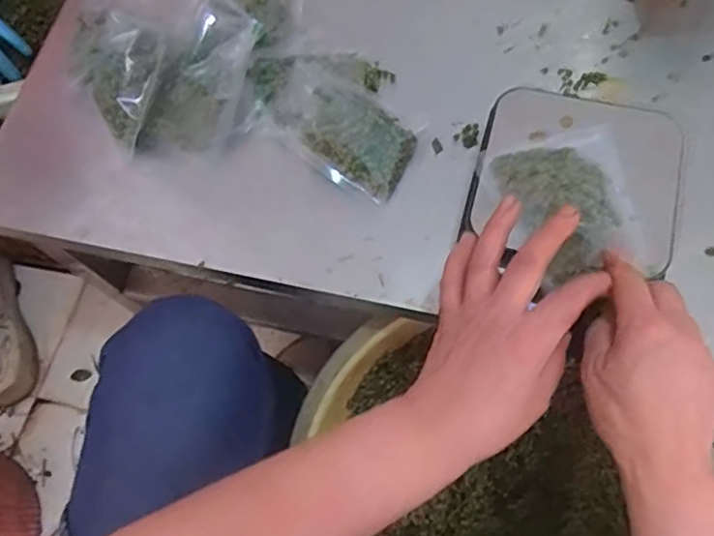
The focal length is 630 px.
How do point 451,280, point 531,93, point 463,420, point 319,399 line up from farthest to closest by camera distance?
point 319,399 → point 531,93 → point 451,280 → point 463,420

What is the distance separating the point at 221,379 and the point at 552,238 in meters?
0.243

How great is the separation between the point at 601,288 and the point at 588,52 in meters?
0.302

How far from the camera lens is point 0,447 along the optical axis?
0.961 metres

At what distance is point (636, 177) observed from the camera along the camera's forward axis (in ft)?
1.556

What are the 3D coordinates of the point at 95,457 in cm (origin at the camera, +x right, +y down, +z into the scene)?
(-18.1, 13.1, 43.8)

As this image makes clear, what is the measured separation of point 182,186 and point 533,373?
0.354 meters

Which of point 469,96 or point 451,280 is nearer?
point 451,280

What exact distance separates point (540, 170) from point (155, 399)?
12.52 inches

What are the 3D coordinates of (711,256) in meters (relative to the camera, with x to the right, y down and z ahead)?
(0.285, -0.009, 0.509)

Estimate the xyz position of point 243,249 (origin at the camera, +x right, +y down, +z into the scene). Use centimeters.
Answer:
(-9.7, -1.6, 53.9)

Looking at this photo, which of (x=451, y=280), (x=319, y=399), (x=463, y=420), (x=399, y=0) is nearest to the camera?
(x=463, y=420)

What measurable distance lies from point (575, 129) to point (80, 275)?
87.0cm

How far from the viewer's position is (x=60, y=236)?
564 mm

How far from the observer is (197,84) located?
1.810 ft

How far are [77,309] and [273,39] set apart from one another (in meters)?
0.653

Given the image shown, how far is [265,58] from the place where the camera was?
0.597m

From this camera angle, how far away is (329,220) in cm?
53.9

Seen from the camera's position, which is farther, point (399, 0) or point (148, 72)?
point (399, 0)

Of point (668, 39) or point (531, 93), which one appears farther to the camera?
point (668, 39)

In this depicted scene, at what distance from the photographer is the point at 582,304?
0.381 metres

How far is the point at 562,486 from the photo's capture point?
0.639m

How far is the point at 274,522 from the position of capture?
0.335 m
